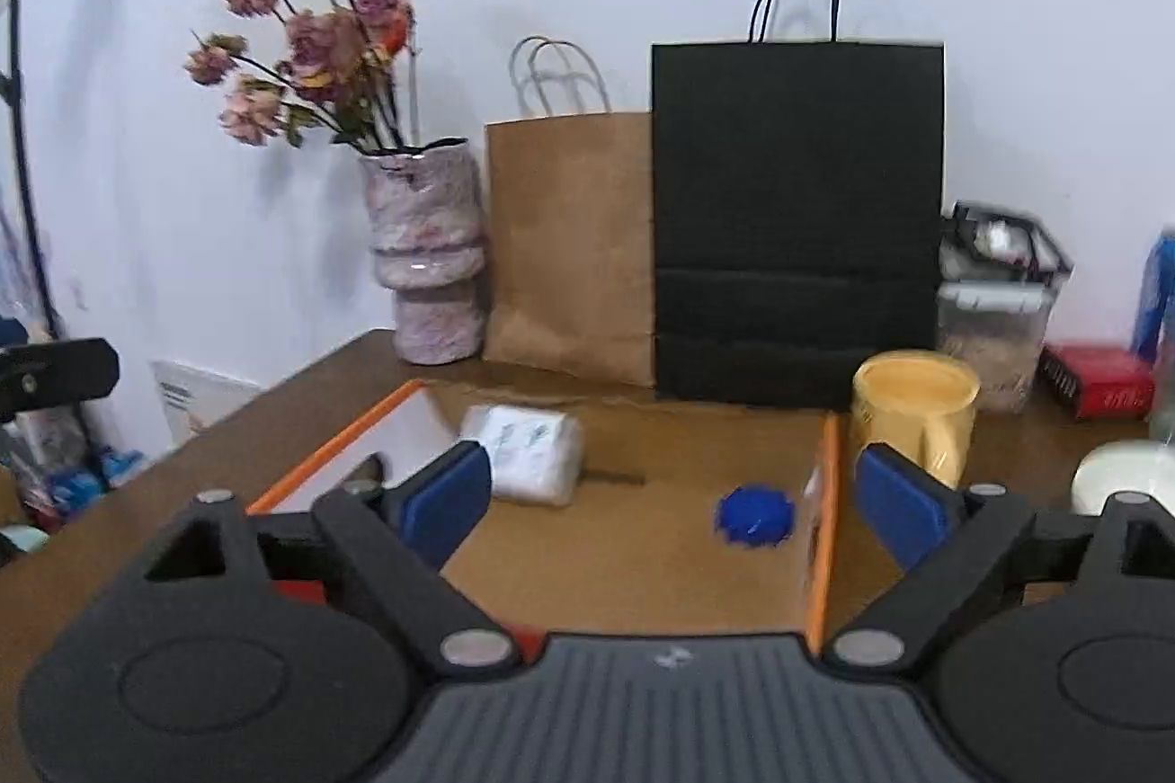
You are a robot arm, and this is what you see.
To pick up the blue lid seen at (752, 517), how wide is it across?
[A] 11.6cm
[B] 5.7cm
[B]
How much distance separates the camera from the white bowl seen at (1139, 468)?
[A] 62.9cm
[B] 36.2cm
[B]
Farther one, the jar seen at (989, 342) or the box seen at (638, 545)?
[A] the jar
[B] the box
[A]
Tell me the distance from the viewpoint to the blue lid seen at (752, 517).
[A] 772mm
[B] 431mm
[B]
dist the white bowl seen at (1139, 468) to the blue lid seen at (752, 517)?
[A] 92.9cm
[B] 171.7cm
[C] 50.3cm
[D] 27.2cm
[D]
